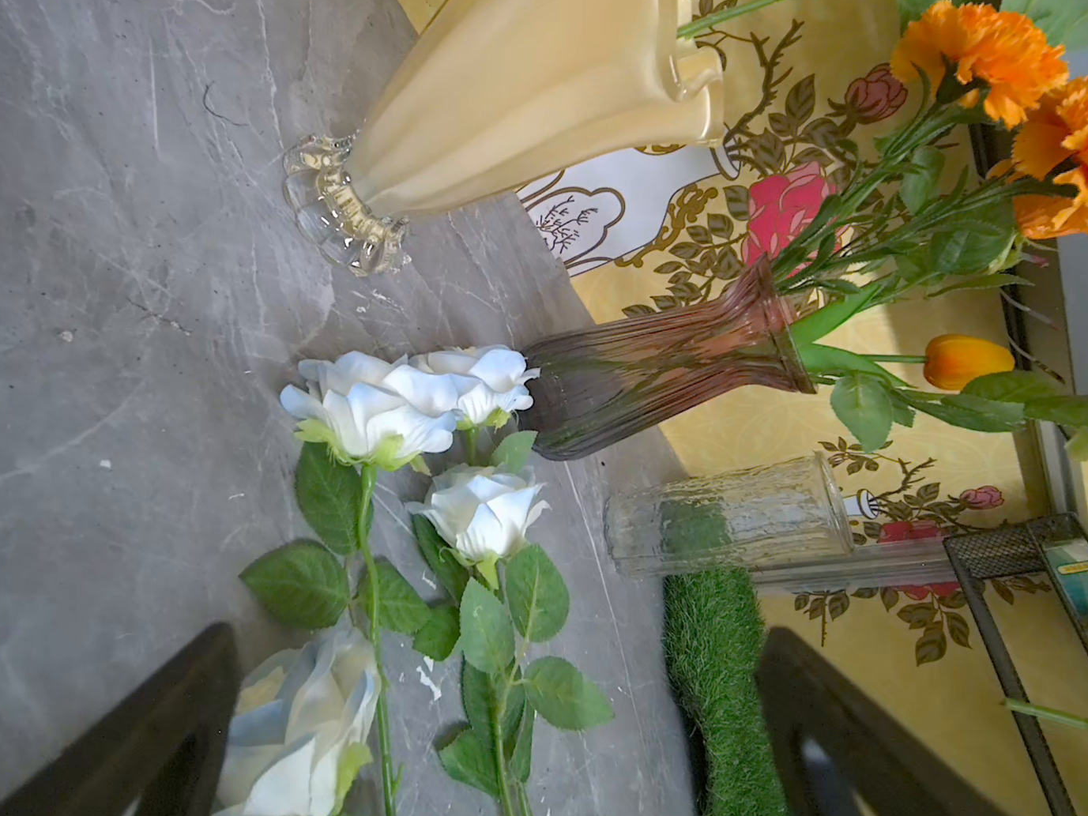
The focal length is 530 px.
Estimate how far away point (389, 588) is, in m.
0.291
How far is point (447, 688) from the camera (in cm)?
31.3
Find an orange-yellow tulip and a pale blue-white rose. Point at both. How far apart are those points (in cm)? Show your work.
Orange-yellow tulip: pixel (962, 358), depth: about 33.7 cm
Pale blue-white rose: pixel (483, 505), depth: about 29.7 cm
Offset in the image plane: about 31.4 cm
Depth offset = 33.7 - 29.7 = 4.0 cm
Distance = sqrt(offset in the image plane^2 + depth offset^2) = sqrt(31.4^2 + 4.0^2) = 31.7 cm
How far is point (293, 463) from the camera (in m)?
0.275
